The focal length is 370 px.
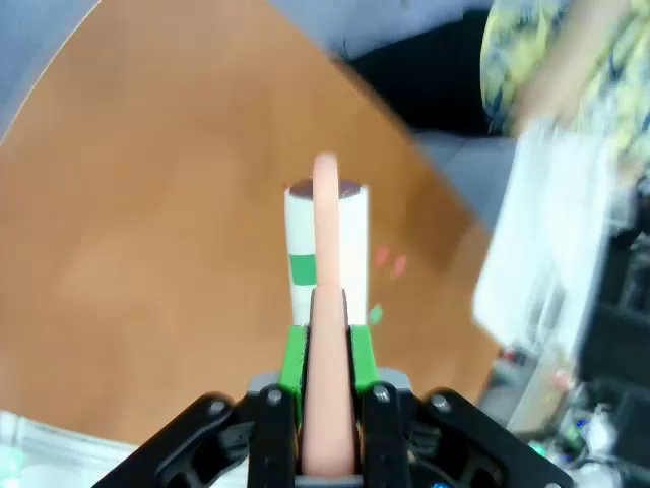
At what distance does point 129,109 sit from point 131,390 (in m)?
0.33

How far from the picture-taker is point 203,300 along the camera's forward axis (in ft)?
1.40

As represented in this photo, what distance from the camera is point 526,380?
1.62m

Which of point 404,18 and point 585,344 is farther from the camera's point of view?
point 585,344

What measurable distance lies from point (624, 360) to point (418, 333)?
459.6 centimetres

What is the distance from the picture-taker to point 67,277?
32.3 centimetres

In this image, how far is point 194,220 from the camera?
0.40 metres

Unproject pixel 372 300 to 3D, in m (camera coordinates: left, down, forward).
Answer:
(-0.078, 0.083, 0.595)

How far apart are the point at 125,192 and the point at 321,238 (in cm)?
29.1

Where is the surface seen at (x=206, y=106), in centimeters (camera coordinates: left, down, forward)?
(13.3, -16.2, 38.1)

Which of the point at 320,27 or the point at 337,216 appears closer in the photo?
the point at 337,216

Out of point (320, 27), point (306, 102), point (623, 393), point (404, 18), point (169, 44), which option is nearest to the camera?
point (169, 44)

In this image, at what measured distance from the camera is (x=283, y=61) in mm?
425

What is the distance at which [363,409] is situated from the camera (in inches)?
3.79

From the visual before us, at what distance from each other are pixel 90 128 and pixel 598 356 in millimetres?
5173

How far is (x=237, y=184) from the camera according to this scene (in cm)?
42.5

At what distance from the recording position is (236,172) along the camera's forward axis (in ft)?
1.38

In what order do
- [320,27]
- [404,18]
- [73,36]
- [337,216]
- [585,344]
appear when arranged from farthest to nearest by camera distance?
[585,344] > [404,18] > [320,27] > [73,36] > [337,216]

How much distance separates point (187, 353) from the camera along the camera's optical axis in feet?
1.39

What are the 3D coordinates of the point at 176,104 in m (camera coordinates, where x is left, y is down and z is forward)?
(0.162, -0.159, 0.359)

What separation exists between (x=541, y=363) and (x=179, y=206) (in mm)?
1821

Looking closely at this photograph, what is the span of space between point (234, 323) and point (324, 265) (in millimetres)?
337

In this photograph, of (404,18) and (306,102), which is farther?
(404,18)
